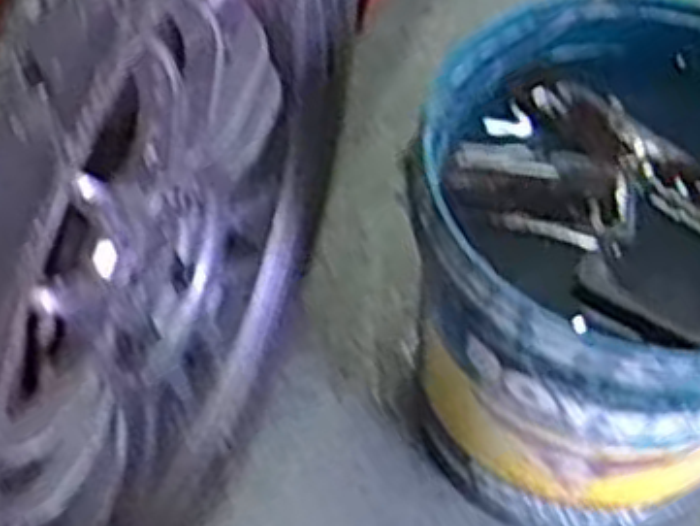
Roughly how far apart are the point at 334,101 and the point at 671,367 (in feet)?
1.185

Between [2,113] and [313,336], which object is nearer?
[2,113]

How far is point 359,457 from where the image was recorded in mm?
1041

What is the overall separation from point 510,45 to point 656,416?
26.9 cm

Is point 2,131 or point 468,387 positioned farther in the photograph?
point 468,387

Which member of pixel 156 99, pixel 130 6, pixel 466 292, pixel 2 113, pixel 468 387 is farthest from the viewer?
pixel 468 387

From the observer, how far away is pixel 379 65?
4.397ft

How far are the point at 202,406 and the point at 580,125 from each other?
1.114 ft

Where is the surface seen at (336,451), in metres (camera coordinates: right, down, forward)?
(-0.011, 0.156, 1.046)

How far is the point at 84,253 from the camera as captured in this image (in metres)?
0.706

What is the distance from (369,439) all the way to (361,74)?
1.466 ft

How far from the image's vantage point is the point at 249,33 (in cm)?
80.2

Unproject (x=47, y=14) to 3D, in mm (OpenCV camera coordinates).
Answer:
(-124, -102, 526)

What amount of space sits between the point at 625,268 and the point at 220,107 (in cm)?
27.3

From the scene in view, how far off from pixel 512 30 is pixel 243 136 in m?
0.207

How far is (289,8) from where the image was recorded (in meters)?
0.853

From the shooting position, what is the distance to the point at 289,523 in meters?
1.013

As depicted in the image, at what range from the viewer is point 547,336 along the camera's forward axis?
75.7cm

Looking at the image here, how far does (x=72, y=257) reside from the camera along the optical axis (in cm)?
70.7

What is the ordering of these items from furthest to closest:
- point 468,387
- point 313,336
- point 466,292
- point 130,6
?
point 313,336 → point 468,387 → point 466,292 → point 130,6

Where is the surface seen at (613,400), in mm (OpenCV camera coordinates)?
(163, 85, 780)

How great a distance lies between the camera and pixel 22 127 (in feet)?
1.721

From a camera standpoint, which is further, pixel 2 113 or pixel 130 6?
pixel 130 6
